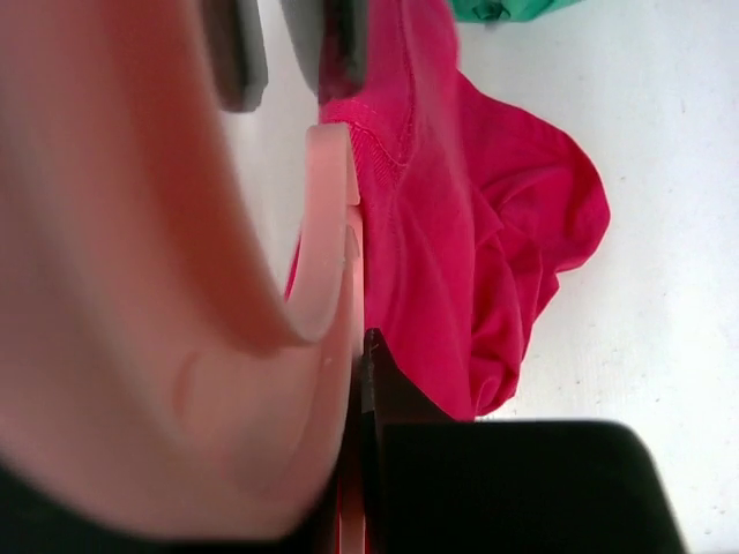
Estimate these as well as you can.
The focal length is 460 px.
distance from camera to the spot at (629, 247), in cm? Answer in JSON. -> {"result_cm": 35.4}
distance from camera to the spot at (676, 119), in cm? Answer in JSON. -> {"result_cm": 36.5}
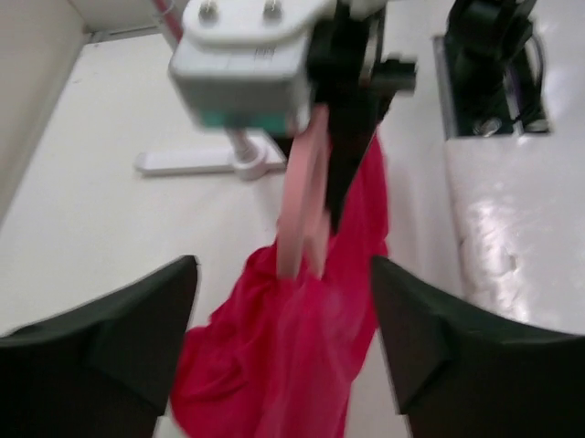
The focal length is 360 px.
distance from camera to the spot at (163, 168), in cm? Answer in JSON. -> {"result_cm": 55.0}
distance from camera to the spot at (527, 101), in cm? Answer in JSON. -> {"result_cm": 48.2}
